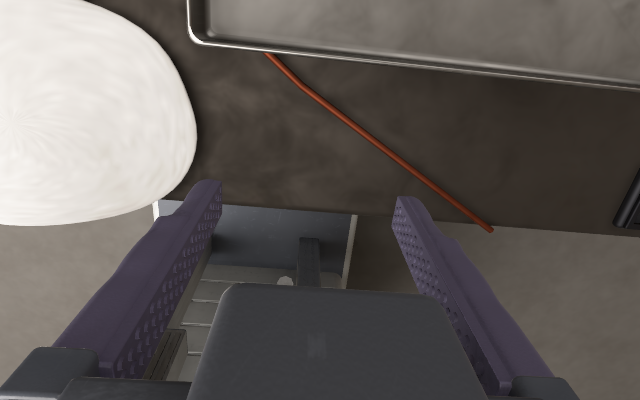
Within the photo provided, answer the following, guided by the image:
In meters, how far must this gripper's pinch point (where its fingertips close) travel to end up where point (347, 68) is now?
0.24

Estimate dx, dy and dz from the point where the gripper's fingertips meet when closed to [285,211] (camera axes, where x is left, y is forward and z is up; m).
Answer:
(0.089, 0.800, -0.029)

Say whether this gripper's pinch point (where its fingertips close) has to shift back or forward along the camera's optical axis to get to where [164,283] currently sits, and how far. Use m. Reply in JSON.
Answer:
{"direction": "back", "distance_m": 0.071}

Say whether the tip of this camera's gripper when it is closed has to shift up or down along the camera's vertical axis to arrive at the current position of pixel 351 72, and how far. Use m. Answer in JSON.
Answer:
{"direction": "up", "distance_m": 0.133}

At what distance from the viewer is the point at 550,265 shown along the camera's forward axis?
52.83 inches

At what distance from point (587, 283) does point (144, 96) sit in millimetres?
1645

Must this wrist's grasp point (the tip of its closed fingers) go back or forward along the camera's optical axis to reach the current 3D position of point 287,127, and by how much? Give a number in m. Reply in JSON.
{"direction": "forward", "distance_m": 0.221}

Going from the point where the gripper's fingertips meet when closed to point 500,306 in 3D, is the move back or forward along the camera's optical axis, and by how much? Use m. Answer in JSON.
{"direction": "back", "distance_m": 0.068}

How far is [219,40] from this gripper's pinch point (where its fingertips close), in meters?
0.24

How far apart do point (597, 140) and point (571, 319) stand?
4.560 ft

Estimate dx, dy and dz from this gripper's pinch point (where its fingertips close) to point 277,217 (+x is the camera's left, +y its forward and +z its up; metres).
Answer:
(0.111, 0.807, -0.046)

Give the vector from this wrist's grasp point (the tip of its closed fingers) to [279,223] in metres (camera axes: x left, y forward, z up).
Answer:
(0.107, 0.815, -0.063)

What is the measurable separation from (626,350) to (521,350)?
2.04m

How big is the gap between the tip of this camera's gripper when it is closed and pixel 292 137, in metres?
0.24

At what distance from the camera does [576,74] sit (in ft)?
1.20

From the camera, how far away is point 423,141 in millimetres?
400

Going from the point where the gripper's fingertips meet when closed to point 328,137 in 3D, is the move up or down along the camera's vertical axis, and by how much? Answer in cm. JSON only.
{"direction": "up", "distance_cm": 7.1}

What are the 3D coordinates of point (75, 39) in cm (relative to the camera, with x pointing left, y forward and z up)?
(22.9, 33.5, 15.1)

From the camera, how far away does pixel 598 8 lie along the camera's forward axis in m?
0.34

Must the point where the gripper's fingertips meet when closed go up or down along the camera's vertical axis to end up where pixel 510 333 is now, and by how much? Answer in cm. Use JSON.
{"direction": "down", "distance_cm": 3.2}
